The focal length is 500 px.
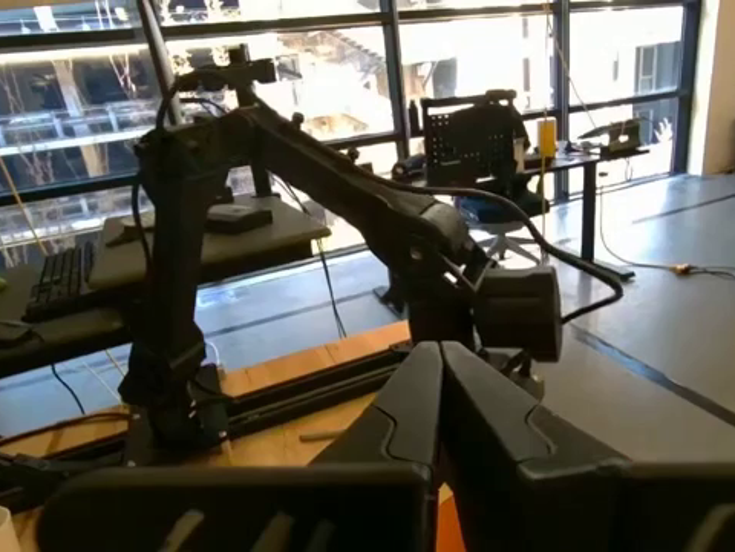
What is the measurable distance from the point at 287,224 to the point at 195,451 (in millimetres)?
569

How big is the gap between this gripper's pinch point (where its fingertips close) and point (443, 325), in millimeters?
358

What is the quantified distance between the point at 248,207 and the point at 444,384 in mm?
1134

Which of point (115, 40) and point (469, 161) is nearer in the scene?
point (469, 161)

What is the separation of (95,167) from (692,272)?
3822mm

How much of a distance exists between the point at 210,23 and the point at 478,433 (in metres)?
3.763

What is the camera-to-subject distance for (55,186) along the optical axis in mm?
3205

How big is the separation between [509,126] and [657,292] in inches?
51.73

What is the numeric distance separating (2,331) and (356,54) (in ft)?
10.671

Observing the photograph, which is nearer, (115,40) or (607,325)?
(607,325)

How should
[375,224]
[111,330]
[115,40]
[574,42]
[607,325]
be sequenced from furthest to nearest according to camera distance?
1. [574,42]
2. [115,40]
3. [607,325]
4. [111,330]
5. [375,224]

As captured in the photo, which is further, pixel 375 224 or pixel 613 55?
pixel 613 55

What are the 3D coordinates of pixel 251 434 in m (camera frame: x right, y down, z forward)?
(-0.151, 0.209, 0.664)

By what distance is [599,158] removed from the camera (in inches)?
105.80

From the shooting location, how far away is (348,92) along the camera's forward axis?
364.8 cm

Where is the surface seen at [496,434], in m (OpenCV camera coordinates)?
(0.017, 0.021, 0.065)

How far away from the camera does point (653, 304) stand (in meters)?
2.634

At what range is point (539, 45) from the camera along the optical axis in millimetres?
4100

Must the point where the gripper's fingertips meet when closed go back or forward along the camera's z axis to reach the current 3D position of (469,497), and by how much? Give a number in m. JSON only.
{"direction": "back", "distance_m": 0.030}

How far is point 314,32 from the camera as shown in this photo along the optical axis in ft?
11.425

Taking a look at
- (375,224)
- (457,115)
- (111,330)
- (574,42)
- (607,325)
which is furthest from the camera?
(574,42)

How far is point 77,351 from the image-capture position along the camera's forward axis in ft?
2.949

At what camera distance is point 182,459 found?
628 mm

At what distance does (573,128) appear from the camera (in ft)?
14.786

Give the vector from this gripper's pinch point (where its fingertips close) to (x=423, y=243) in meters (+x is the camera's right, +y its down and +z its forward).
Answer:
(0.032, -0.047, 0.324)

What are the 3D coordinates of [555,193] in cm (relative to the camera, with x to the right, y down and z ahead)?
(164.5, -71.7, 425.0)

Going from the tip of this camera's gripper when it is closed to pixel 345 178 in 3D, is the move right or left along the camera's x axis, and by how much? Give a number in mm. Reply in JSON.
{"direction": "left", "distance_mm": 36}
